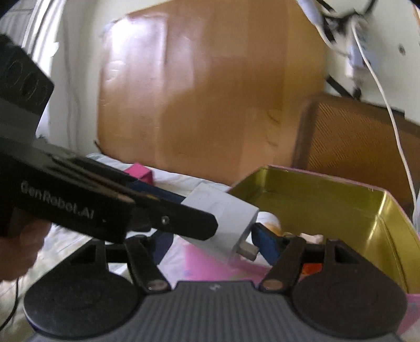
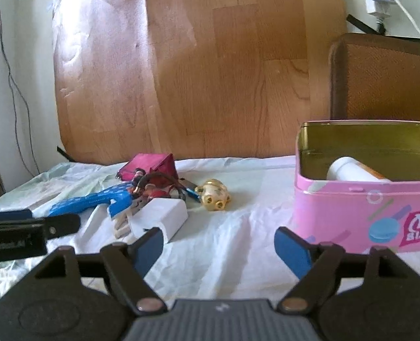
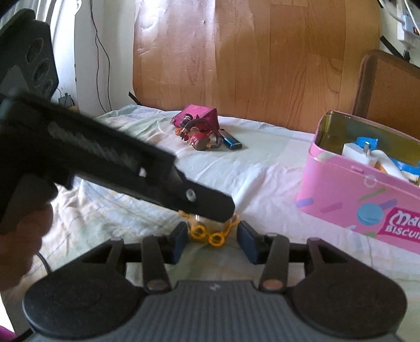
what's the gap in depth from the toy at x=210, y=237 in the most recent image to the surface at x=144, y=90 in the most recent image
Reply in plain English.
Measured from the camera, the surface at x=144, y=90 in the most recent image sits behind the toy at x=210, y=237 in the most recent image by 48.0 cm.
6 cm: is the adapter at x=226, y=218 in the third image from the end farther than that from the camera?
yes
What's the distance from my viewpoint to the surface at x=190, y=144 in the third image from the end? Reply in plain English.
Along the camera's viewing axis, the surface at x=190, y=144 in the third image from the end is 52.1 cm out.
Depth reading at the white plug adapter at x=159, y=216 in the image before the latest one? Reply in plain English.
The white plug adapter at x=159, y=216 in the image before the latest one is at a depth of 25.2 cm.
